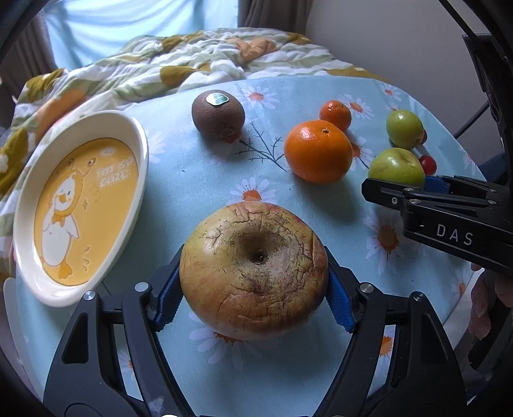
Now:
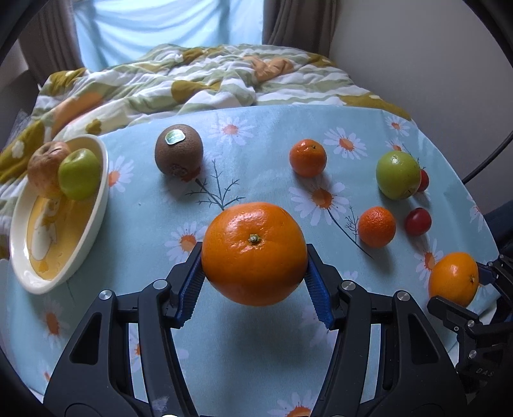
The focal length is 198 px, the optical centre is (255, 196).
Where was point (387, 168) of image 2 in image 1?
[396, 123]
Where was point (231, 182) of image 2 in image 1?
[275, 139]
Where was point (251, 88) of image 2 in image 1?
[240, 68]
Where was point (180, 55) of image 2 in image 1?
[159, 44]
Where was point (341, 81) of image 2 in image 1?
[323, 56]
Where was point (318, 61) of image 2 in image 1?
[297, 39]
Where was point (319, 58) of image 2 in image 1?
[298, 37]
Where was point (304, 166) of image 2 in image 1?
[336, 123]
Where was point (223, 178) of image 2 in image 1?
[267, 137]
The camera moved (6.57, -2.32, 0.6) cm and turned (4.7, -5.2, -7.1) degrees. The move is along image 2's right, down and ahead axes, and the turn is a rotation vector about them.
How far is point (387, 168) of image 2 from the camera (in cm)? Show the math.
In image 1: (396, 123)
Lens distortion: too large to triangulate
Depth ≈ 16.5 cm
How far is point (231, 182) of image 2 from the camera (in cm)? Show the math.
In image 1: (275, 139)
Lens distortion: small
Without the rotation = (275, 139) rotated by (-4.7, 5.2, 7.1) degrees = (299, 159)
Disparity in x = 299 − 231 = 68 px
Pixels from centre = 299 − 255 = 44 px
Depth = (focal length × move right − pixels from centre × move ahead) ÷ disparity = (198 × 6.57 − 44 × 0.6) ÷ 68 = (1300.86 − 26.4) ÷ 68 = 1274.46 ÷ 68 = 18.7 cm
